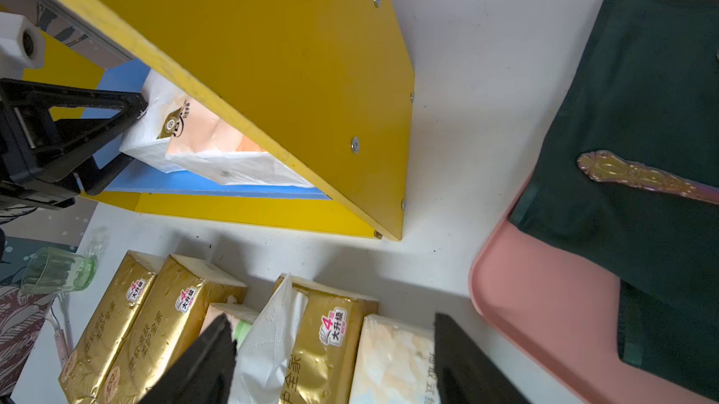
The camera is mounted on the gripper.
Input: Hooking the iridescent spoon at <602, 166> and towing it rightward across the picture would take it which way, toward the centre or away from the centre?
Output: away from the centre
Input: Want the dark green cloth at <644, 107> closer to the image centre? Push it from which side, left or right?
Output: right
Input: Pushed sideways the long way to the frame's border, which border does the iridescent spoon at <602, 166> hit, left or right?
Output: left
